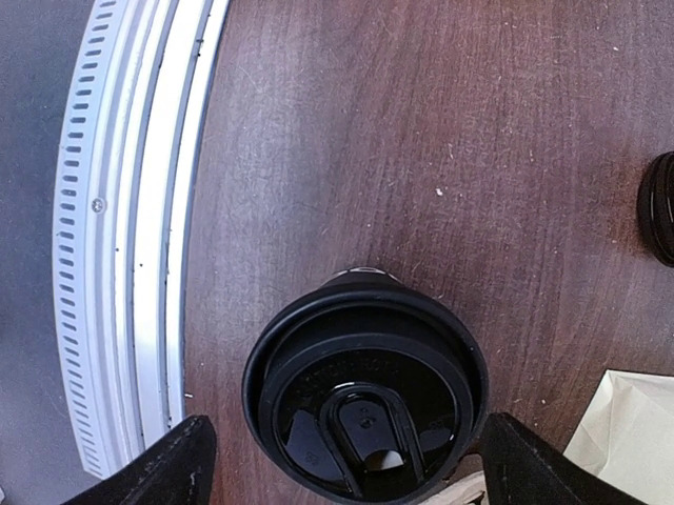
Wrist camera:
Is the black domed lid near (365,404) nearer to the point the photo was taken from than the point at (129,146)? yes
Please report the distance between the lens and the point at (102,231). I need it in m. 0.219 m
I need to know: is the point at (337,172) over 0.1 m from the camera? yes
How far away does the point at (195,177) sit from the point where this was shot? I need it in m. 0.215 m
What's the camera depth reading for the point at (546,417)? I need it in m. 0.231 m
